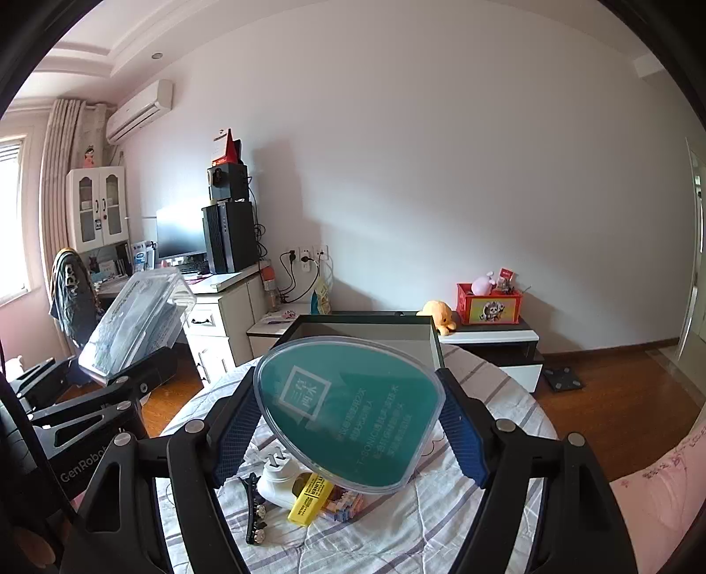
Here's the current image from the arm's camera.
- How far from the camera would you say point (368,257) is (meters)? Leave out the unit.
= 1.500
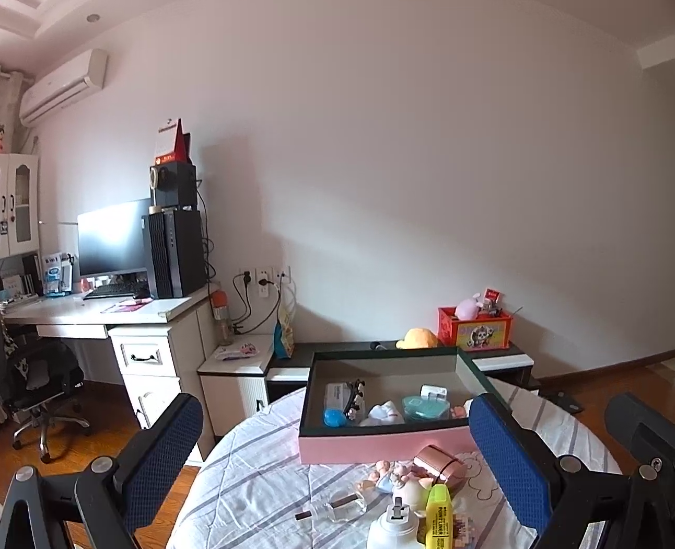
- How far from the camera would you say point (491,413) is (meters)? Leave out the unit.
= 0.089
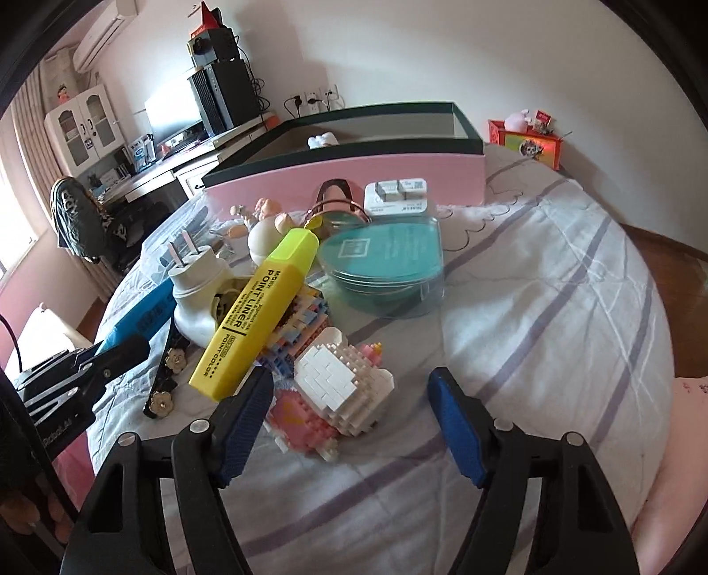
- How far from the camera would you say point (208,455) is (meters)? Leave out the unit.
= 0.061
